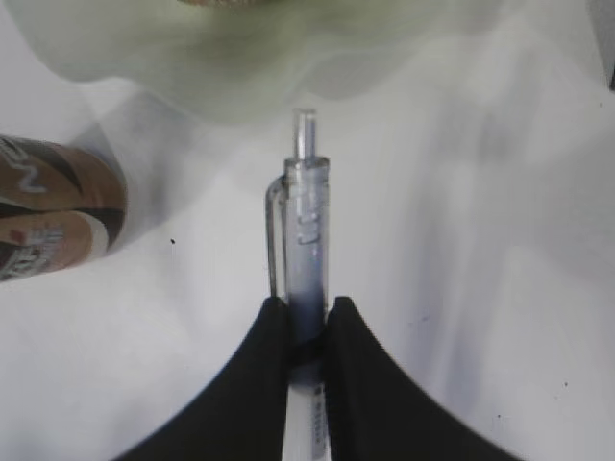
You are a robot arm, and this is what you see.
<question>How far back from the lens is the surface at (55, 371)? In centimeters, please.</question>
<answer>24.8 centimeters</answer>
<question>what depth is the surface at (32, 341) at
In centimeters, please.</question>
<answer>25.1 centimeters</answer>
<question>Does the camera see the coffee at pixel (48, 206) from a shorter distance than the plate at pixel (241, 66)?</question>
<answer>Yes</answer>
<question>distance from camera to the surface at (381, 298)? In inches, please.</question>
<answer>8.4 inches</answer>
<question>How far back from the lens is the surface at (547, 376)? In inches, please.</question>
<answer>7.9 inches</answer>
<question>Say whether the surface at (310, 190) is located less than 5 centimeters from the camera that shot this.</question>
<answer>No</answer>
